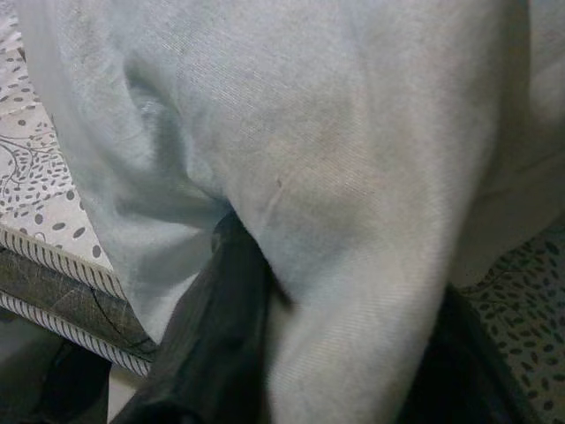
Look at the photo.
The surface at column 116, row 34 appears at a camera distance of 3 inches.
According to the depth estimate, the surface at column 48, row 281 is 9 inches from the camera.
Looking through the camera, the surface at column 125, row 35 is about 3 inches away.
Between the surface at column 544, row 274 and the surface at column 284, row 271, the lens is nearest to the surface at column 284, row 271.
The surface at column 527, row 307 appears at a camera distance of 7 inches.
